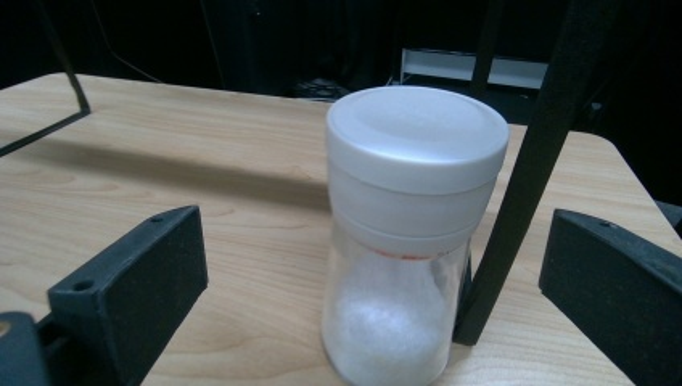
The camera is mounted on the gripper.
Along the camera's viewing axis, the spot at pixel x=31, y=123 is 288 mm out.
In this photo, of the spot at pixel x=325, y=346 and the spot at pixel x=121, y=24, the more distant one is the spot at pixel x=121, y=24.
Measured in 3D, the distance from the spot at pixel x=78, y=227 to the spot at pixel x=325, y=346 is 154 mm.
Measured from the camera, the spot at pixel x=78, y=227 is 191 mm away.
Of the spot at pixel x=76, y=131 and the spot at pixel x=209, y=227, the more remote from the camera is the spot at pixel x=76, y=131.
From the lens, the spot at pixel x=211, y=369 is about 132 mm away.
